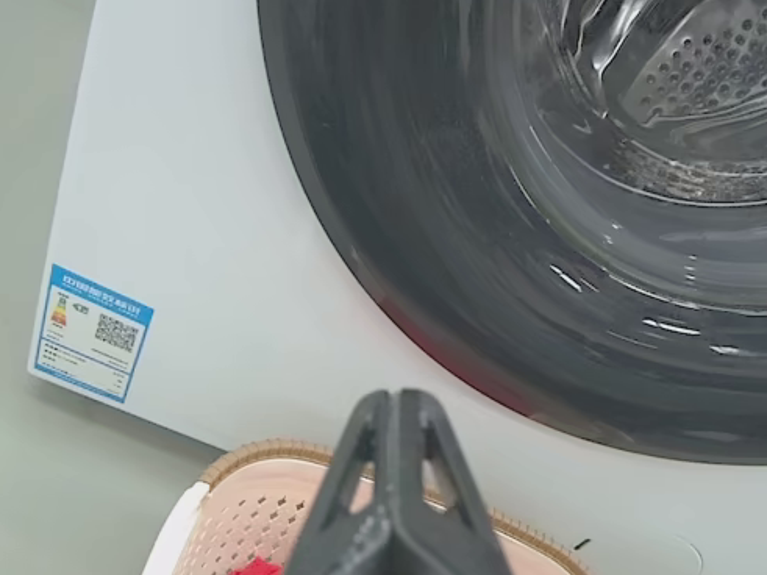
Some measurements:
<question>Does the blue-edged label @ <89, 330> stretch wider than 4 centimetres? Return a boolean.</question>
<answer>true</answer>
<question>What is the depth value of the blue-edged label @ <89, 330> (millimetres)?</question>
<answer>~526 millimetres</answer>
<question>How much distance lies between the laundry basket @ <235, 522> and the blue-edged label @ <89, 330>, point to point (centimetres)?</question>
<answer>~17.1 centimetres</answer>
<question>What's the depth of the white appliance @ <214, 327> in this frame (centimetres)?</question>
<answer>~50.5 centimetres</answer>
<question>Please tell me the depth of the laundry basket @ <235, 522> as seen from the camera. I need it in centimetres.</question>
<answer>~48.5 centimetres</answer>
